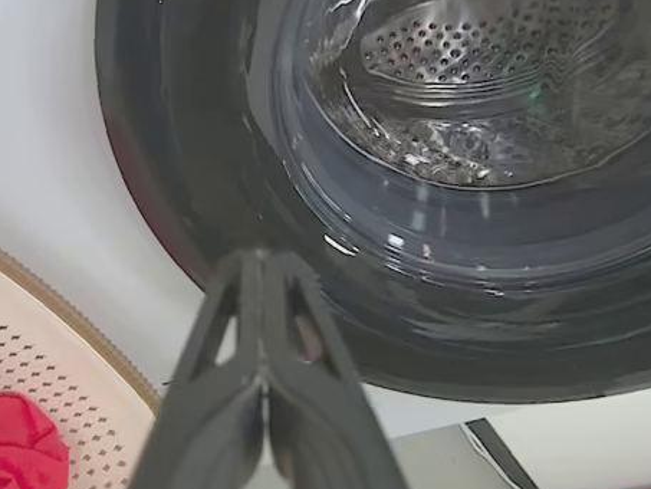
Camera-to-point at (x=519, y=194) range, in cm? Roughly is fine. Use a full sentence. In this image, the depth of the point at (x=519, y=194) is roughly 53 centimetres.
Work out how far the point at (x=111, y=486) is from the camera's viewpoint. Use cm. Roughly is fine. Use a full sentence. From the viewpoint of this photo, the point at (x=111, y=486) is 57 centimetres away.
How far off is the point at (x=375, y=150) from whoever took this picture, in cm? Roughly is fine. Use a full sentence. Judging by eye, the point at (x=375, y=150) is 51 centimetres from the camera.
